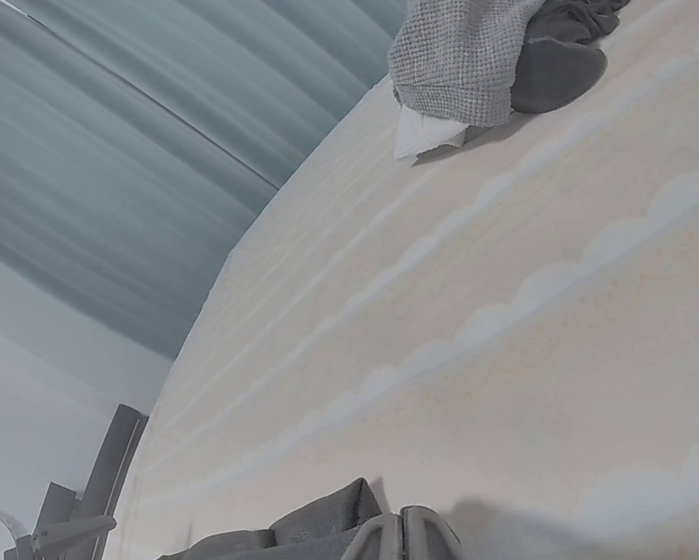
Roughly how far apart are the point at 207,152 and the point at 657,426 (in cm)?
170.8

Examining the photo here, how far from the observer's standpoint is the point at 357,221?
12.66 inches

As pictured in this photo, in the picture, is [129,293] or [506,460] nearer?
[506,460]

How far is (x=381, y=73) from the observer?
1.24 metres

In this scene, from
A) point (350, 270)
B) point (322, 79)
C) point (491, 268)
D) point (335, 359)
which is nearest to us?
point (491, 268)

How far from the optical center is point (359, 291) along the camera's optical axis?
23.3 cm

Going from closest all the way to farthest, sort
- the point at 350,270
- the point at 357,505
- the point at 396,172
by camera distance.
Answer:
1. the point at 357,505
2. the point at 350,270
3. the point at 396,172

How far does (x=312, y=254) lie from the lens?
1.269ft

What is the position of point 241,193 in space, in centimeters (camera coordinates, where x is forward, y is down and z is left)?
(159.4, -40.4, 50.1)

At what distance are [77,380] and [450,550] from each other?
8.557 feet

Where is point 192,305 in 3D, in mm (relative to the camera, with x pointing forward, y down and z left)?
(2048, 132, 960)

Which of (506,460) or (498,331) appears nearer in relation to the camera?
(506,460)

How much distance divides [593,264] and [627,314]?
0.03 meters

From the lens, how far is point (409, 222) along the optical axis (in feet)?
0.76

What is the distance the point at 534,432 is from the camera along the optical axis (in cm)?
8.4

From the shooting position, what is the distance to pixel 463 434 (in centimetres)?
10.4

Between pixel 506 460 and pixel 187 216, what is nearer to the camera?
pixel 506 460

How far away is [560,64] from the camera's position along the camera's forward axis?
157mm

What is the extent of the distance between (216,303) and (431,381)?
900 mm

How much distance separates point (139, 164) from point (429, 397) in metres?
1.85

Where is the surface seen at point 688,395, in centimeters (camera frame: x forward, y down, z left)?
(5.6, 2.5, -8.1)

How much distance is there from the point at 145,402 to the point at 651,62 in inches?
105.27

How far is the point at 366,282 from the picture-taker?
232mm
